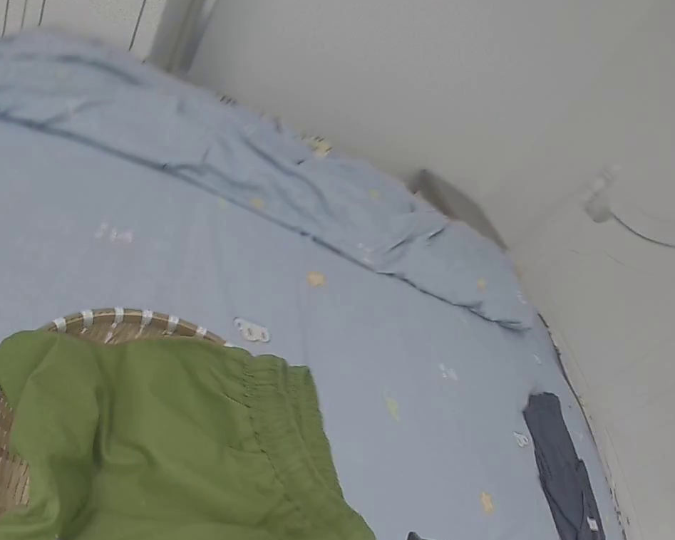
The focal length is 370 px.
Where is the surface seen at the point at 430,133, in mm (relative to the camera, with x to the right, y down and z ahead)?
(440, -630, 1753)

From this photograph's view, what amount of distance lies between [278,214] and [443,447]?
49.0cm

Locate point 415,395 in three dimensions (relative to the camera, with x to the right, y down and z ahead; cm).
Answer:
(13.1, 19.4, 57.8)

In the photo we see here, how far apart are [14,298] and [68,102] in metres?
0.427

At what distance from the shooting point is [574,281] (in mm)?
1325

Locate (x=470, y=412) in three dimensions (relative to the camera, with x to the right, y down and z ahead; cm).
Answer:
(25.2, 24.5, 64.5)

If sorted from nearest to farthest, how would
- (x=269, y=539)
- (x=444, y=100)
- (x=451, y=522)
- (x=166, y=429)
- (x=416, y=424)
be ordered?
(x=269, y=539), (x=166, y=429), (x=451, y=522), (x=416, y=424), (x=444, y=100)

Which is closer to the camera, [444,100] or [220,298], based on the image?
[220,298]

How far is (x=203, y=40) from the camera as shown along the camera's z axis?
1.363m

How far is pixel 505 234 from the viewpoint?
1.789 meters

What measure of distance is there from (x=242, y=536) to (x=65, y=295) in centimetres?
32.5

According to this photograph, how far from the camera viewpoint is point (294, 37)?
1418 mm

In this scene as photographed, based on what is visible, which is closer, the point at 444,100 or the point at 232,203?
the point at 232,203

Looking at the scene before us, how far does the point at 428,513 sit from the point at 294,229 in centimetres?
52.2

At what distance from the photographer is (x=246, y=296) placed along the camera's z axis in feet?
1.644

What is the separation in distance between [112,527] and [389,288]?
2.193ft

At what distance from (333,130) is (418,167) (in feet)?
1.467

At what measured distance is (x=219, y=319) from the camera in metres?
0.444

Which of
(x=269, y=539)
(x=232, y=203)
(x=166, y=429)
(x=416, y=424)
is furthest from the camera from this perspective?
(x=232, y=203)

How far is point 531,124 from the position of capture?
1.761m

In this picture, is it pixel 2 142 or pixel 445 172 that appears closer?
pixel 2 142

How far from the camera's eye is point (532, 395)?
846mm

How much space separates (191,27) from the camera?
129.9cm
